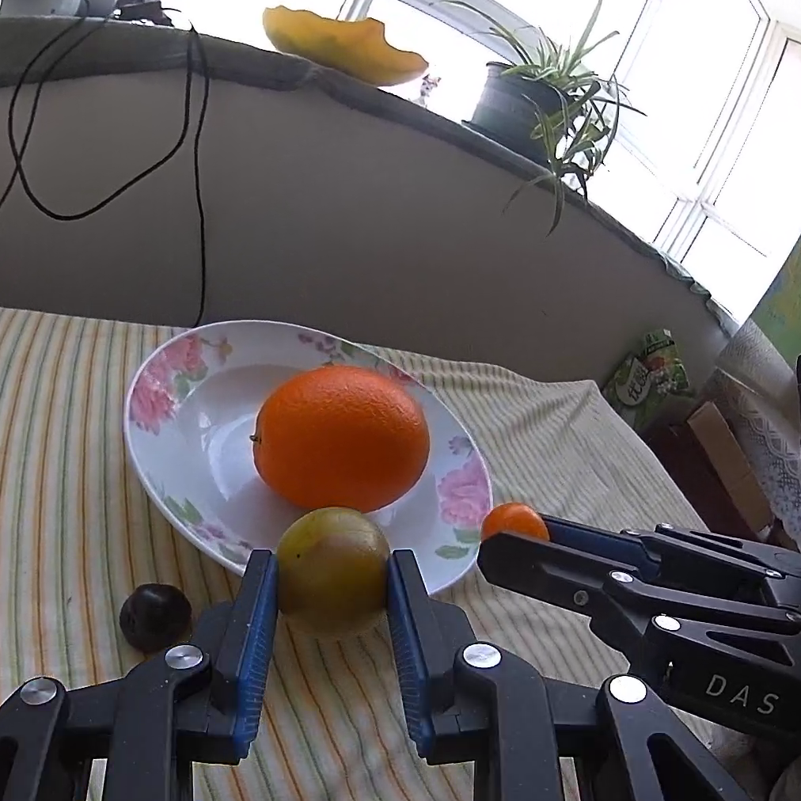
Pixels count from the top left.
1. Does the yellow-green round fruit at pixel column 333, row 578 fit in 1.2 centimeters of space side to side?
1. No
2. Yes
1
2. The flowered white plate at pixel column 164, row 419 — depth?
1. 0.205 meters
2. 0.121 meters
1
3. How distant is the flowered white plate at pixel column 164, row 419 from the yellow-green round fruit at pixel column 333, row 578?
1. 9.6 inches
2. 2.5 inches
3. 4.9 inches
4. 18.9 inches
3
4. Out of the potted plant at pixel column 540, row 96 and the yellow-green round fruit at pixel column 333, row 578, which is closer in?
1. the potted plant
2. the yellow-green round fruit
2
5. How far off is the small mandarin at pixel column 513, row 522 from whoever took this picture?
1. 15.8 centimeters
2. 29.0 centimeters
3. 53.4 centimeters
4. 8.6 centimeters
1
